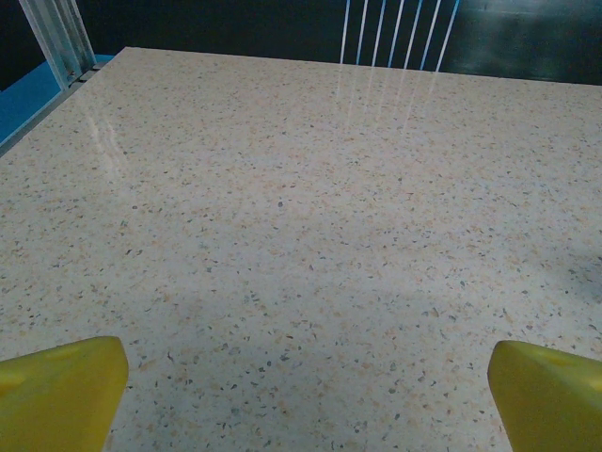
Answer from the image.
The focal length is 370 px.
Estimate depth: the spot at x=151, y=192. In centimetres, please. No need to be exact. 26 centimetres
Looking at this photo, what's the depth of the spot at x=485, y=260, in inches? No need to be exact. 9 inches
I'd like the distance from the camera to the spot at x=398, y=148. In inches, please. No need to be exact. 12 inches
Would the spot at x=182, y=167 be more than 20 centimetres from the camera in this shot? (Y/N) Y
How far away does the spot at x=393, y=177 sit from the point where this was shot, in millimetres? 284 millimetres
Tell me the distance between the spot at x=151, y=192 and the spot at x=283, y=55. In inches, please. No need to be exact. 10 inches
